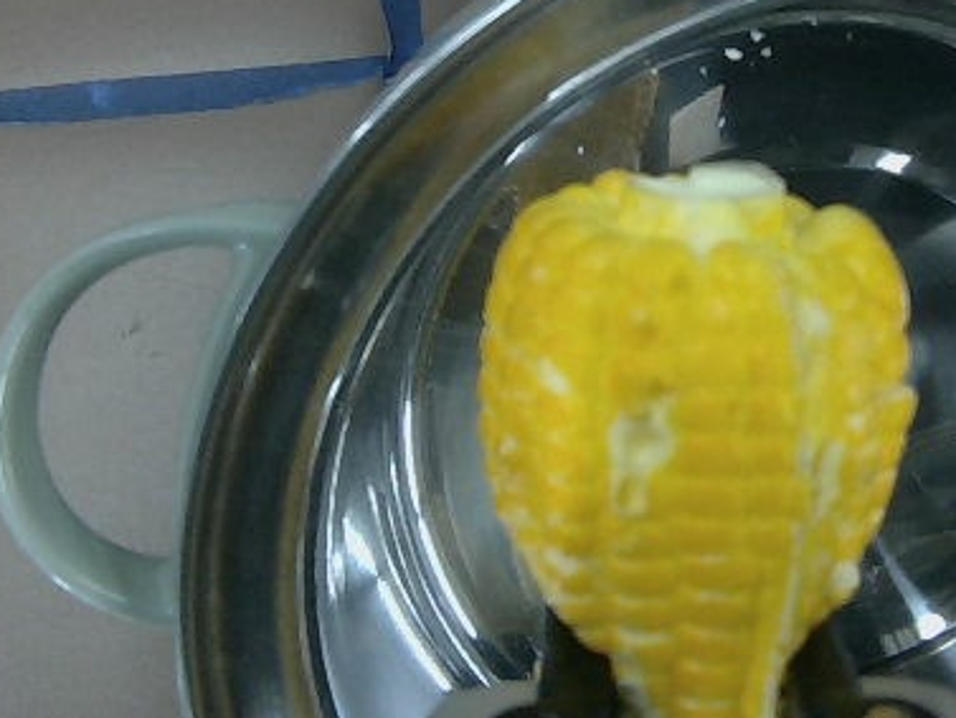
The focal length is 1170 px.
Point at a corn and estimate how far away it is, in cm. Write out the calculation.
Pixel: (698, 404)
Edges: (493, 489), (891, 489)
Size in pixels = 891 − 493 = 398 px
True size ≈ 4.9 cm
Depth = focal length × true size / size in pixels = 1170 × 4.9 / 398 = 14.4 cm
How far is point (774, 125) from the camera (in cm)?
26.5
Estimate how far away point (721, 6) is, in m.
0.173
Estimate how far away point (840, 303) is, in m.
0.141
